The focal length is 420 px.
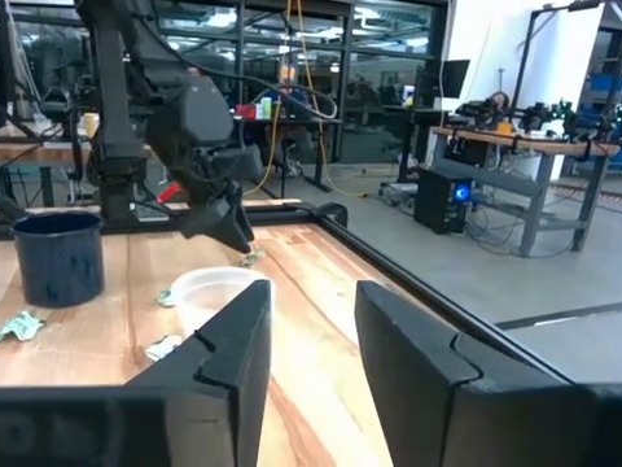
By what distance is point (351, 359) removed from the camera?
421 mm

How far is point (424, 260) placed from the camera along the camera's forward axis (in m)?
2.837

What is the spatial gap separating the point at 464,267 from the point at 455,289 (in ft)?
1.143

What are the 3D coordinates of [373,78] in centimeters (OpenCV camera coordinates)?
(68.9, -171.7, 474.4)

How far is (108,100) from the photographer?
599 millimetres

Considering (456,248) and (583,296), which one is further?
(456,248)

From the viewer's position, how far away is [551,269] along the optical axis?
2.864m

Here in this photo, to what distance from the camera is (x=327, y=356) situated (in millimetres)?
423

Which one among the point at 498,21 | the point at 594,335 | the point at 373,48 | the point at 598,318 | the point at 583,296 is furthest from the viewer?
the point at 373,48

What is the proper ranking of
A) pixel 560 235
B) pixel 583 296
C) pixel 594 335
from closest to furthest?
pixel 594 335 → pixel 583 296 → pixel 560 235

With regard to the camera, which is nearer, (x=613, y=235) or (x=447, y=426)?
(x=447, y=426)

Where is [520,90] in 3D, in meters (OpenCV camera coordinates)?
(1.936, -1.331, 4.048)

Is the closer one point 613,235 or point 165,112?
point 165,112

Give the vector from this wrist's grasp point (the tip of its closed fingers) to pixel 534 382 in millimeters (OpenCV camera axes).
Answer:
(28, 3, -49)

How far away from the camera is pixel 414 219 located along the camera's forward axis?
3.612 metres

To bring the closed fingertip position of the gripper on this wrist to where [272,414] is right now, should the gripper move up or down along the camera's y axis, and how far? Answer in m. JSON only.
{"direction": "down", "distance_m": 0.129}

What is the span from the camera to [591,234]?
144.42 inches

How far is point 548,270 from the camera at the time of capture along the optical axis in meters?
2.836

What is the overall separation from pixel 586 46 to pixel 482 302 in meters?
2.976

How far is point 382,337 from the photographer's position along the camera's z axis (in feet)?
0.282

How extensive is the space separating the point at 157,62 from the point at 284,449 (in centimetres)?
42.5

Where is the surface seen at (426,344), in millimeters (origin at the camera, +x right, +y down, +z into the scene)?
(19, 18, 72)

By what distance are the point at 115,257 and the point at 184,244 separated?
10.9cm

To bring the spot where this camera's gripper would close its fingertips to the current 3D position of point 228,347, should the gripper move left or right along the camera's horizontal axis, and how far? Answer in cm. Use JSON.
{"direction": "left", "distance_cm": 1.7}

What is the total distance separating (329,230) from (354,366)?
0.392 m

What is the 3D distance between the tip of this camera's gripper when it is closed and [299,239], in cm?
62.1

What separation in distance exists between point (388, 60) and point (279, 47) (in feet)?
4.176
